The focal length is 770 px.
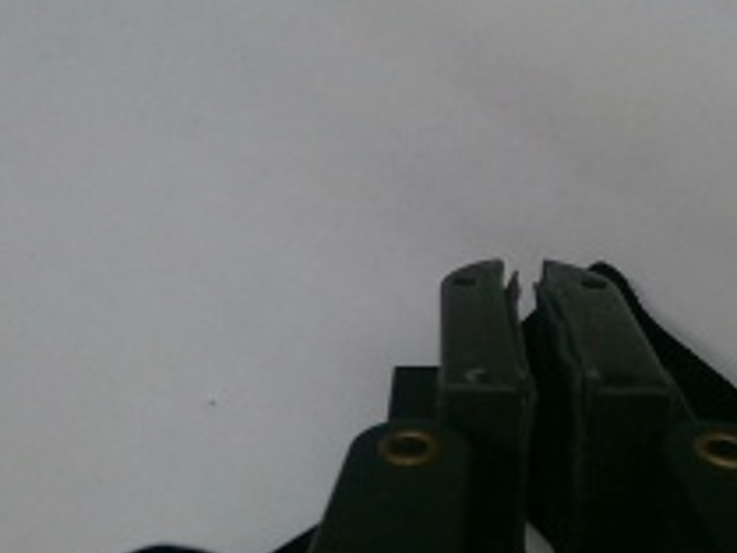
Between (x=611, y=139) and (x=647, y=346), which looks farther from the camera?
(x=611, y=139)

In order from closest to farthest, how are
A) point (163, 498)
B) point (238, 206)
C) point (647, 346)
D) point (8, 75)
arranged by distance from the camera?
point (647, 346) → point (163, 498) → point (238, 206) → point (8, 75)

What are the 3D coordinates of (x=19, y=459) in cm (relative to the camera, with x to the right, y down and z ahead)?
(-5.5, 2.9, 12.8)

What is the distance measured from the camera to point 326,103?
0.502 ft

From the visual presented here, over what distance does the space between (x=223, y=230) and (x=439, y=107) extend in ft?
0.154

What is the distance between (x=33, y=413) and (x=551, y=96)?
0.352ft

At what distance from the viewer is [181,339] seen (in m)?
0.133

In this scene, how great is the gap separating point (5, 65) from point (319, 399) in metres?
0.110

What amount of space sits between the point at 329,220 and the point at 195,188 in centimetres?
2.8

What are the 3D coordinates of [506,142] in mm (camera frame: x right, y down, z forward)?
(26, -25, 141)

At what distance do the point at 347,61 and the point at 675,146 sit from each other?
0.067m

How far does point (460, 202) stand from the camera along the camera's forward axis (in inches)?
5.37

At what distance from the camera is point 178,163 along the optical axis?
15.2 cm

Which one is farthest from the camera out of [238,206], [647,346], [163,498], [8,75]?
[8,75]

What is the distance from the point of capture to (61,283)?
143 millimetres

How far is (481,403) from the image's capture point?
74 millimetres

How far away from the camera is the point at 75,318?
13.9cm

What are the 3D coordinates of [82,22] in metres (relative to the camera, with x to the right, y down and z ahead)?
(-0.063, -0.057, 0.177)

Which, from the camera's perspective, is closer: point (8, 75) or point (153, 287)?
point (153, 287)

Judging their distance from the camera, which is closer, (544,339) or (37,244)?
(544,339)

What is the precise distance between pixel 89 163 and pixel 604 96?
0.101m

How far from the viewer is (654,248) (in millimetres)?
125

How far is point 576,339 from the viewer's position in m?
0.080
